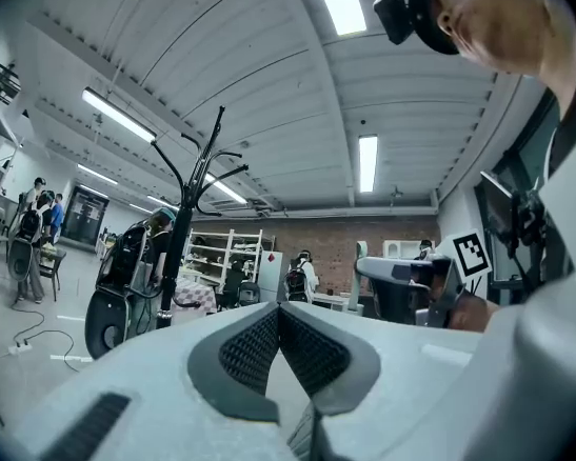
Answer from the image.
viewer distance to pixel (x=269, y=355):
0.1 m
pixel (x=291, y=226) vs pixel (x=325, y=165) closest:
pixel (x=325, y=165)
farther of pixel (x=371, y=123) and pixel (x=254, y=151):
pixel (x=254, y=151)
